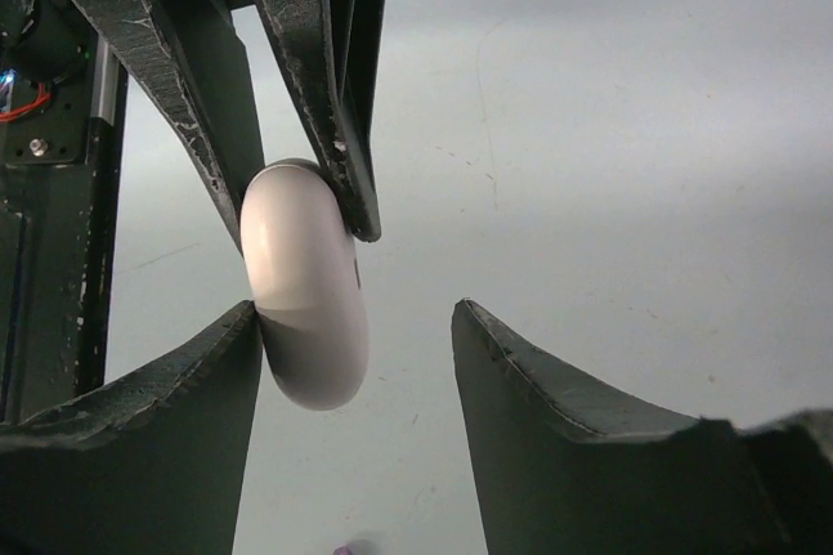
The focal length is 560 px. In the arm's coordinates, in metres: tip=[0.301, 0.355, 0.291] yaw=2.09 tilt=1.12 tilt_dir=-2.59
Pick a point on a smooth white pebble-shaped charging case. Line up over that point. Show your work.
Smooth white pebble-shaped charging case: at (296, 238)
Going straight down, the gripper lands at: (358, 311)
Error right in the image ≈ -0.012 m
Error up in the image ≈ 0.014 m
Image right, in the arm's axes = (cos(yaw), sin(yaw)) = (cos(2.09), sin(2.09)) = (-0.496, 0.868)
Image up, in the arm's axes = (-sin(yaw), cos(yaw)) = (-0.868, -0.496)
Move = error right × image right + error up × image up = -0.012 × (-0.496, 0.868) + 0.014 × (-0.868, -0.496) = (-0.006, -0.017) m
Goal = tip + move = (0.301, 0.355) + (-0.006, -0.017) = (0.295, 0.338) m
Distance to move = √((-0.006)² + (-0.017)²) = 0.018 m
Already lined up (within 0.02 m)? 0.018 < 0.02, so yes
